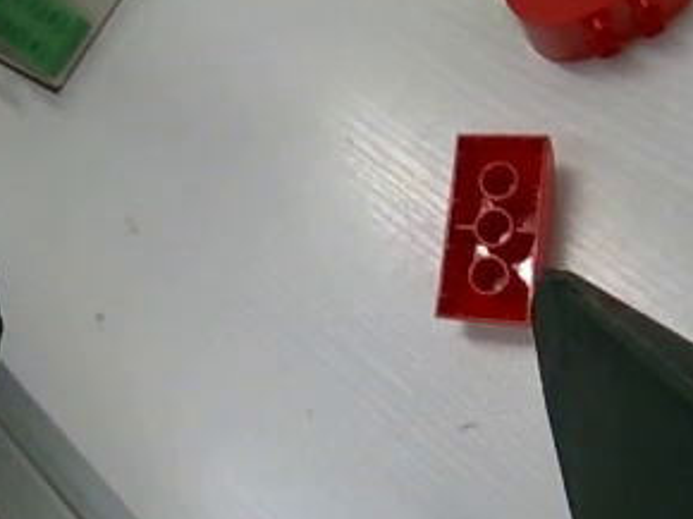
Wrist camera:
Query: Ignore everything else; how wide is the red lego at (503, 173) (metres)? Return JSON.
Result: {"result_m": 0.033}
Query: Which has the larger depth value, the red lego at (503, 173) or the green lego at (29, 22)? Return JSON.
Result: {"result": "green lego"}
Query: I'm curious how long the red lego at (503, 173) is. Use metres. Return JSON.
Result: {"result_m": 0.062}
